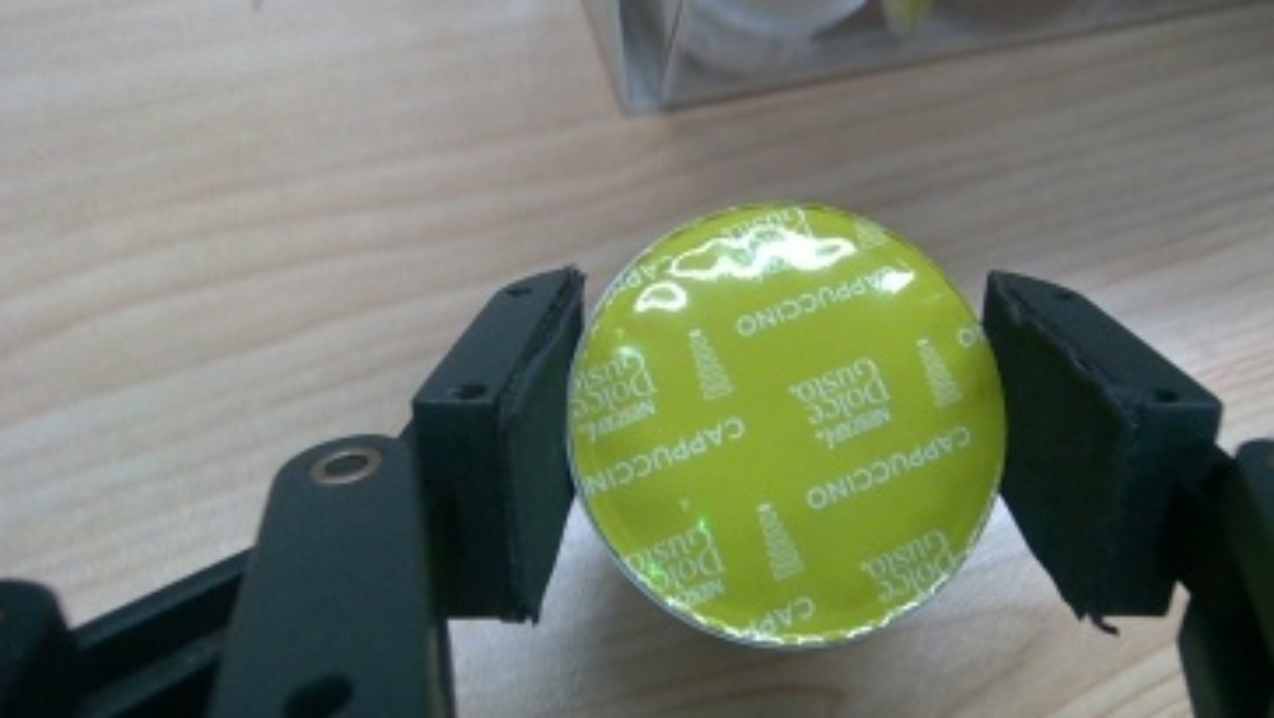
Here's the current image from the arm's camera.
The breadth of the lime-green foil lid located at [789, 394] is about five centimetres.
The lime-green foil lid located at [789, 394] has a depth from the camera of eight centimetres.
